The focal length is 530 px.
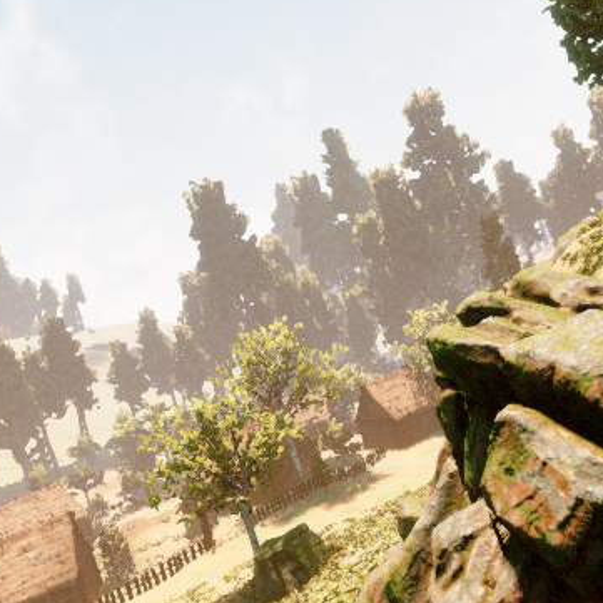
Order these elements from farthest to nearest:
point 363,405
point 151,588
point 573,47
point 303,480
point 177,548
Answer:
point 363,405
point 177,548
point 303,480
point 151,588
point 573,47

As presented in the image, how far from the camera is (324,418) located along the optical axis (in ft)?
253

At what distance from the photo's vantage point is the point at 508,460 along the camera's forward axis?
16.4ft

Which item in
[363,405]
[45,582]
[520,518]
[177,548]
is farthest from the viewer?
[363,405]

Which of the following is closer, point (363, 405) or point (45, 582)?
point (45, 582)

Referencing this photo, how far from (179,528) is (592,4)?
5983 centimetres

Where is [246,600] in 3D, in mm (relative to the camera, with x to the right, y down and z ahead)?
(-2581, 15055, 26813)

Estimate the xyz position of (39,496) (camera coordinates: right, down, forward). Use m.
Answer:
(-30.72, 23.69, 68.32)

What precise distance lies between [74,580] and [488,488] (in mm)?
47527

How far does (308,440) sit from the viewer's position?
61.6m

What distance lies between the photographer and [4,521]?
63599mm

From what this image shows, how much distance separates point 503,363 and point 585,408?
1248mm

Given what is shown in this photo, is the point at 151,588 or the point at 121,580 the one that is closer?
the point at 151,588

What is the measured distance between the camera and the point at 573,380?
4.64 meters

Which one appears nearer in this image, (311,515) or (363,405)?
(311,515)

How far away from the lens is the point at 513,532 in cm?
482

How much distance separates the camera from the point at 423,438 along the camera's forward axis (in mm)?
58747

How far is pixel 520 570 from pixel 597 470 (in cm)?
144

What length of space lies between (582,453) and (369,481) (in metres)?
47.3

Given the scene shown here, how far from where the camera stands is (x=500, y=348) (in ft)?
19.3

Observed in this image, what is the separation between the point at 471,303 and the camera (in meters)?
8.16

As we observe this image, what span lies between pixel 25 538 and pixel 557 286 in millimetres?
50403

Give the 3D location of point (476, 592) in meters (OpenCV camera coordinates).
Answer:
(1.91, 3.15, 5.43)
